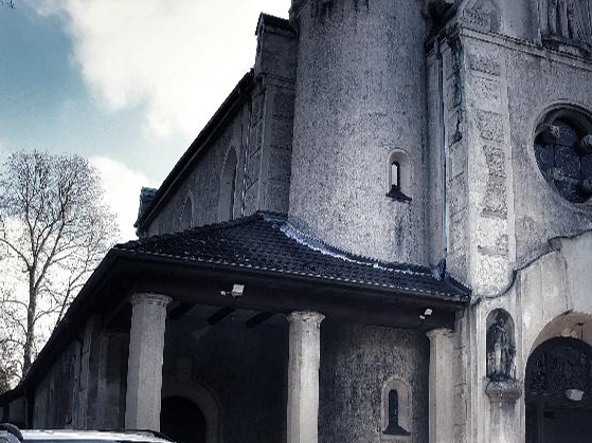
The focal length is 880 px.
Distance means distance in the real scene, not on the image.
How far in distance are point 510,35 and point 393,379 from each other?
23.7 ft

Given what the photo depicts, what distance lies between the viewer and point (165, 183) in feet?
88.0

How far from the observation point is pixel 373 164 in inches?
669

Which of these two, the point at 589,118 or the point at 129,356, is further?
the point at 589,118

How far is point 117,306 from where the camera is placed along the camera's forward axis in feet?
47.9

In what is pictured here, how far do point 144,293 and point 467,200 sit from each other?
6081 mm

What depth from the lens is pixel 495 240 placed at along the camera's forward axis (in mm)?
15780

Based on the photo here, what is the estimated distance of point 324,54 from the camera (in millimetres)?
18170

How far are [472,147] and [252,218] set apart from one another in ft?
14.4

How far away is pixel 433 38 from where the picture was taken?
17831 millimetres

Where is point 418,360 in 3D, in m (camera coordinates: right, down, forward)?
(2.27, 2.56, 16.06)

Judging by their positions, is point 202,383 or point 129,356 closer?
point 129,356

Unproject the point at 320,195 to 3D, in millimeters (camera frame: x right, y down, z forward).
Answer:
(479, -507, 17124)

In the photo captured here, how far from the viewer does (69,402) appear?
19343 millimetres

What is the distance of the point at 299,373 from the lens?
13988 millimetres

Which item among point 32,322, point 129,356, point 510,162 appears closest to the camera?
point 129,356

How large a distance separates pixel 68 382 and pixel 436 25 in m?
11.2

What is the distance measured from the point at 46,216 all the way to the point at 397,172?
2151 cm

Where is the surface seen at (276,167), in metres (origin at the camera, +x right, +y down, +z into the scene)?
(-0.38, -1.12, 18.71)

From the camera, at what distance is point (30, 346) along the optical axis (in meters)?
33.4

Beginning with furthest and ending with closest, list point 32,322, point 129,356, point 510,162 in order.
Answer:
1. point 32,322
2. point 510,162
3. point 129,356

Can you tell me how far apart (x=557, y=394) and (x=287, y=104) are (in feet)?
27.4

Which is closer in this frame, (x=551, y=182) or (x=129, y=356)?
(x=129, y=356)
